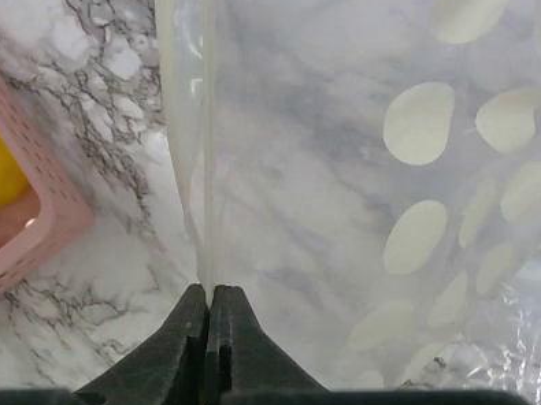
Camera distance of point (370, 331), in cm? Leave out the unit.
33.2
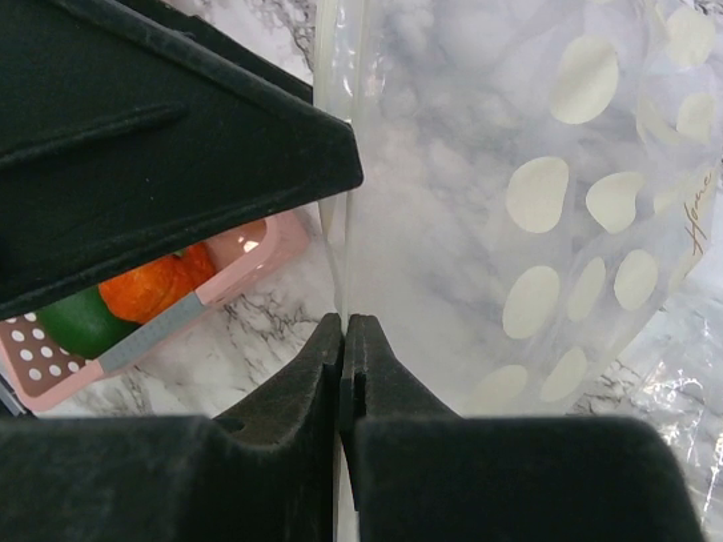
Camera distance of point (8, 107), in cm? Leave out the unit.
8.7
